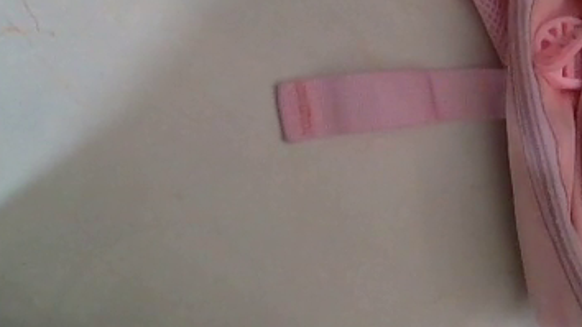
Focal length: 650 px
If you want to line up with the loose pink strap, is it a left or a right move?
Answer:
right
How far ahead of the fingertips is the loose pink strap, measured along the gripper's pointing direction, in inches? No need to be exact. Write numbers in words.
Answer:
eight inches
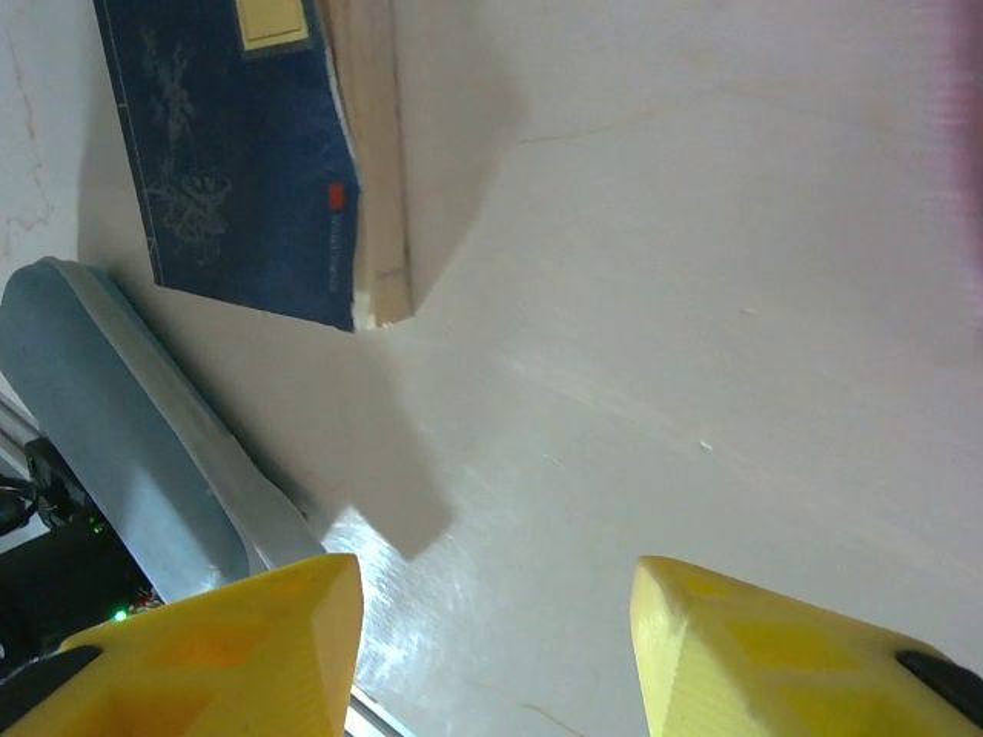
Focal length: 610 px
If you want to line up with the grey-blue pouch, is it a left or a right move?
Answer:
left
How far ahead of the fingertips is the book, measured along the gripper's pointing direction, in inches? No need to be exact. Write numbers in words.
Answer:
five inches
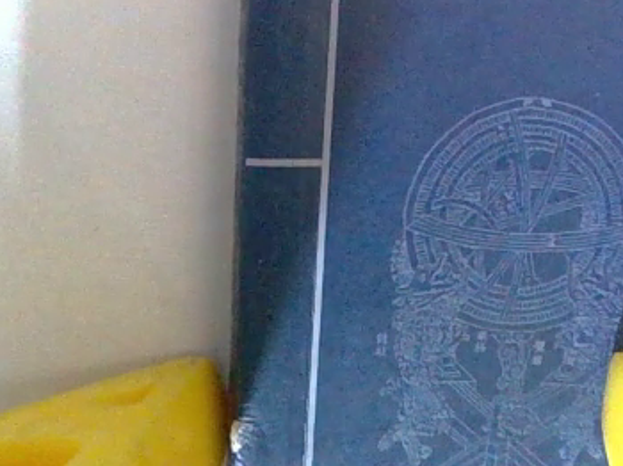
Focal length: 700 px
If you want to line up with the dark blue cover @ (574, 63), is it a left or a right move?
Answer:
right
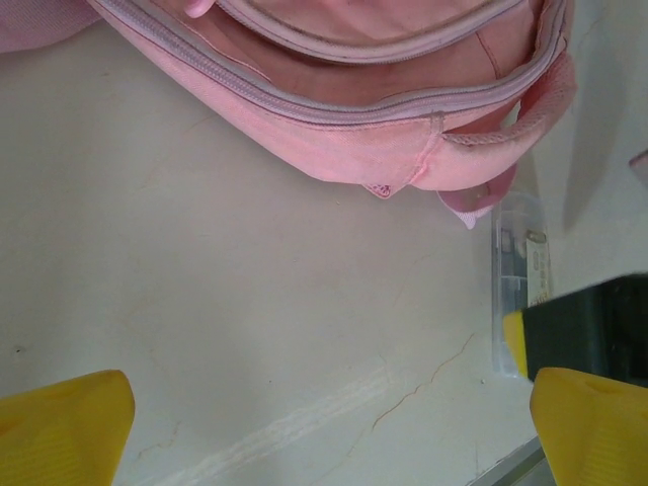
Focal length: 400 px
If you want to line up with the bag @ (354, 132), is it a left or a right move?
Answer:
right
